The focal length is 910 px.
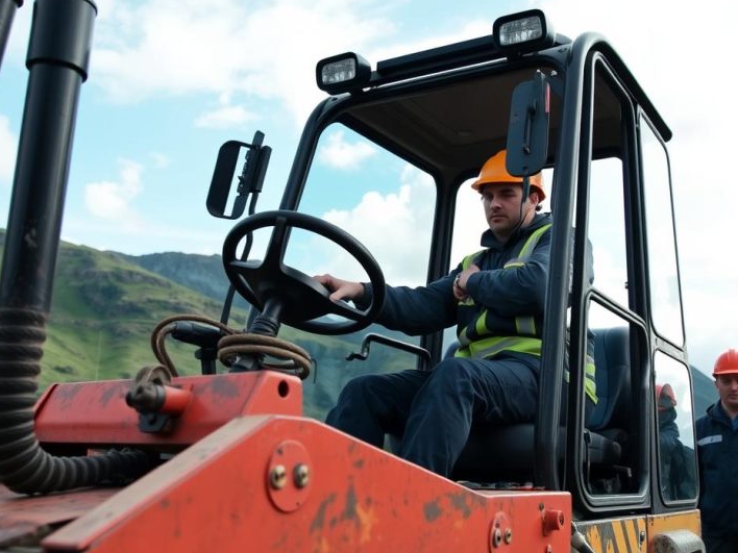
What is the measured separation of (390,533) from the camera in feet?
5.20

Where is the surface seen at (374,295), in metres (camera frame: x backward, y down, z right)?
(-2.34, 0.05, 0.02)

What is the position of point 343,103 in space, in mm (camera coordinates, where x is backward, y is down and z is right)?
(-3345, -634, -93)

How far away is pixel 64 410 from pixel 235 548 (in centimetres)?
70

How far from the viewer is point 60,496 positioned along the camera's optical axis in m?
1.52

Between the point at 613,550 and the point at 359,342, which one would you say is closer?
the point at 613,550

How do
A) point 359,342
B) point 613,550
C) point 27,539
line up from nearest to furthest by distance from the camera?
point 27,539, point 613,550, point 359,342

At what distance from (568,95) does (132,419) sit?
159 centimetres

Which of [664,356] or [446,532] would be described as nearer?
[446,532]

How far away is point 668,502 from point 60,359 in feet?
253

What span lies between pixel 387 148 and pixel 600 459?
159 centimetres

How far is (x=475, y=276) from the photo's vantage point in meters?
2.78

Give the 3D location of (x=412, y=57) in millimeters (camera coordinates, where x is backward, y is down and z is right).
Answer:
(-3100, -744, 147)

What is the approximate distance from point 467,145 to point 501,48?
115 cm

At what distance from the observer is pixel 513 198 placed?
3129 mm

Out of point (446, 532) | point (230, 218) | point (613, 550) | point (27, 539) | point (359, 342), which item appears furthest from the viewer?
point (359, 342)

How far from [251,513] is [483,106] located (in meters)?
2.43

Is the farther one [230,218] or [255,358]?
[230,218]

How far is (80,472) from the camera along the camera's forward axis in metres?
1.54

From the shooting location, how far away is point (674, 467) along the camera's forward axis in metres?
3.24

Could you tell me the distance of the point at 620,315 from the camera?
2889mm

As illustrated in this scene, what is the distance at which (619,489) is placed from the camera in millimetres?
3000

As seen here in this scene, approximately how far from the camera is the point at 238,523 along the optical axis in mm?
1304
